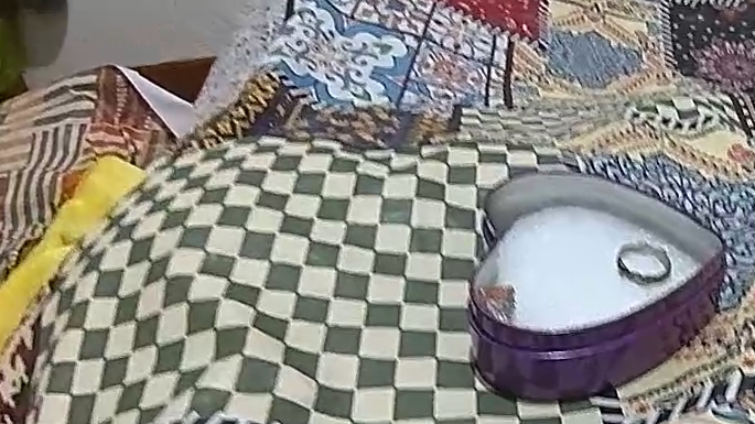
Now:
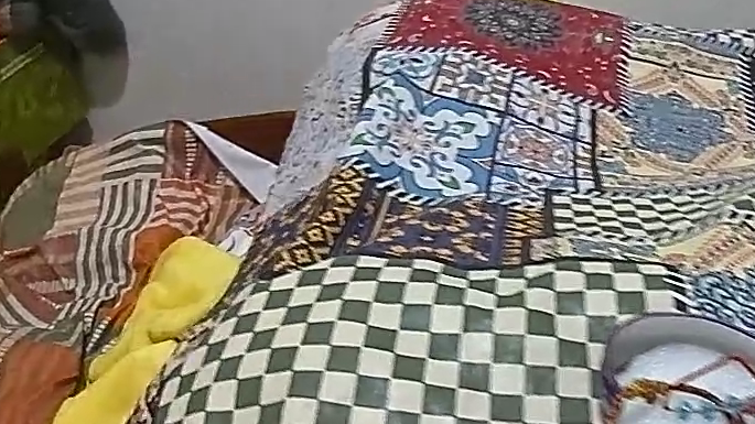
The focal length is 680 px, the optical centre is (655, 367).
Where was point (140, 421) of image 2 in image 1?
[40, 296]
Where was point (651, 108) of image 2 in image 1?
[569, 43]
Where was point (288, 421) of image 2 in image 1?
[173, 269]
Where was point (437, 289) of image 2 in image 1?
[332, 160]
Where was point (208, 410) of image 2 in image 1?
[102, 269]
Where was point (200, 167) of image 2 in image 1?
[129, 112]
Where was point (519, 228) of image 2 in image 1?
[424, 128]
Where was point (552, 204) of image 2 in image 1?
[460, 114]
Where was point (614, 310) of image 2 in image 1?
[504, 179]
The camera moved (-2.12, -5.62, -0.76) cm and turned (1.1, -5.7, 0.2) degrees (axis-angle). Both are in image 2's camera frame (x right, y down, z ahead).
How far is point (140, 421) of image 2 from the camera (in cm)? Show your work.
Match in image 1: (40, 296)
Lens distortion: too large to triangulate
Estimated depth ≈ 26.8 cm
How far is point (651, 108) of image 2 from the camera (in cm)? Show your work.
Match in image 1: (569, 43)
Lens distortion: too large to triangulate
Estimated depth ≈ 64.9 cm
